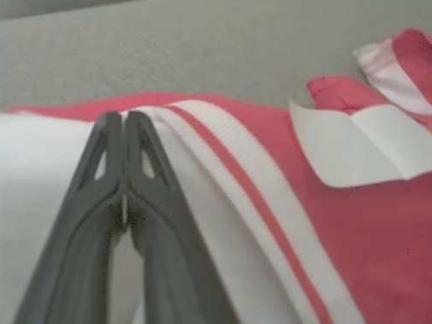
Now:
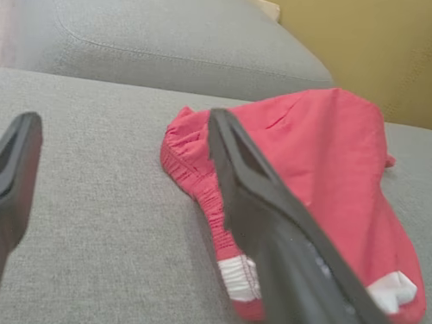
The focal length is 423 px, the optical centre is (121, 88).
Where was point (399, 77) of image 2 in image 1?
out of view
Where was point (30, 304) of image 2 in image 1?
out of view
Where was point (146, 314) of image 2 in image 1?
out of view
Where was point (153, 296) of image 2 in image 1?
out of view
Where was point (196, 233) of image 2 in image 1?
hidden
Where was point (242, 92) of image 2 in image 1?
out of view
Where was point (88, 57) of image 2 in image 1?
out of view
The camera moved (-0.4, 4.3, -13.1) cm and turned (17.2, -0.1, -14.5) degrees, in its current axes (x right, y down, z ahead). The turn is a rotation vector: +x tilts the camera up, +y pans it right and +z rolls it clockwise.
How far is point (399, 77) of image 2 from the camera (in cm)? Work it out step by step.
Same point in image 1: out of view, so can't triangulate
Depth ≈ 73.1 cm
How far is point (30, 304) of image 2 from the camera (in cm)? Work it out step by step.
Same point in image 1: out of view, so can't triangulate
Depth ≈ 20.8 cm
